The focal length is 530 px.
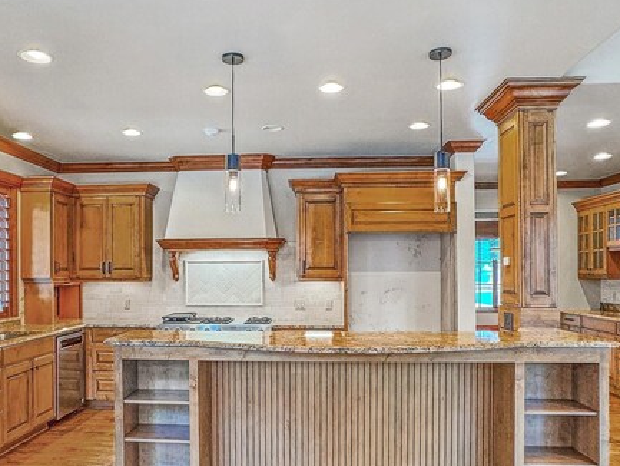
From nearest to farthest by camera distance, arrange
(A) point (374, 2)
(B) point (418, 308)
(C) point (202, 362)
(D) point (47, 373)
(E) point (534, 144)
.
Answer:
(A) point (374, 2) → (C) point (202, 362) → (E) point (534, 144) → (D) point (47, 373) → (B) point (418, 308)

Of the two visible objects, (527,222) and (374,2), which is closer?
(374,2)

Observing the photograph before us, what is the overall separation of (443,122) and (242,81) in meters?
1.92

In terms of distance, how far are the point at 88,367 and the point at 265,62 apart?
388 centimetres

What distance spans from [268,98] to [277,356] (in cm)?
195

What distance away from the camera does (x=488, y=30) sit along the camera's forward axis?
286 centimetres

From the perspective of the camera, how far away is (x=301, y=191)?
565 cm

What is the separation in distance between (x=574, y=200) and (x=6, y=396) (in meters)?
7.41

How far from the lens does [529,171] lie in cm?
354

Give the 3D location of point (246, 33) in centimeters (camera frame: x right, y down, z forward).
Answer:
(-34, -104, 281)

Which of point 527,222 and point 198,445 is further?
point 527,222

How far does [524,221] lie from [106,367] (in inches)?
168

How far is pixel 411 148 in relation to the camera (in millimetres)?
5564

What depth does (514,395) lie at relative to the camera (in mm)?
2889

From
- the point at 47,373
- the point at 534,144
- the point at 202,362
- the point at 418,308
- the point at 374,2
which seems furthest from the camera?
the point at 418,308

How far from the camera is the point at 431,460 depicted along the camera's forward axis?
10.4 feet

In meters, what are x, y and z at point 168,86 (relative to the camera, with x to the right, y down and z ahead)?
(-0.97, -0.98, 3.57)

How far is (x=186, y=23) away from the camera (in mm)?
2671

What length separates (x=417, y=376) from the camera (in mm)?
3181

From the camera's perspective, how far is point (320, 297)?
5889 millimetres

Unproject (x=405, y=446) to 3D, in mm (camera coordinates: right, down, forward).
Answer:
(579, 1300, 3170)

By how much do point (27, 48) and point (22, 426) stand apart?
2.97 m
